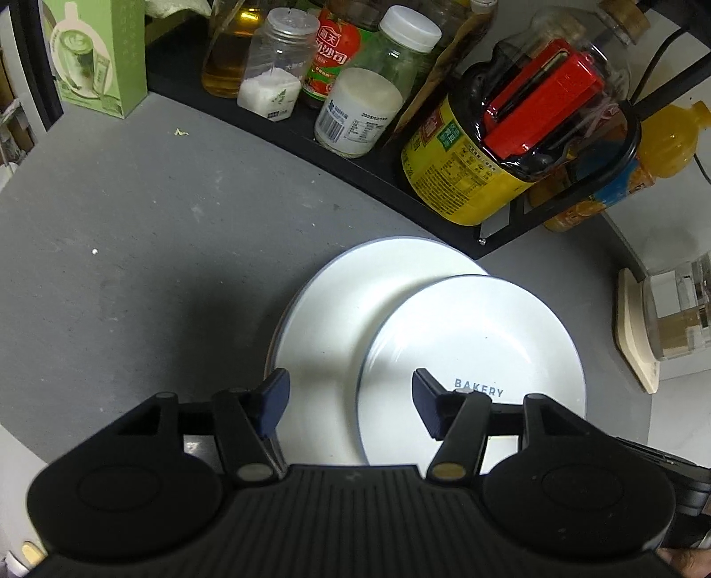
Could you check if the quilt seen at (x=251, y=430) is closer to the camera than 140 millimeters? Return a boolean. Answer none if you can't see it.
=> none
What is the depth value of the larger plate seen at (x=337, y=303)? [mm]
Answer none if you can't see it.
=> 191 millimeters
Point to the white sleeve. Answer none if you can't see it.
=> none
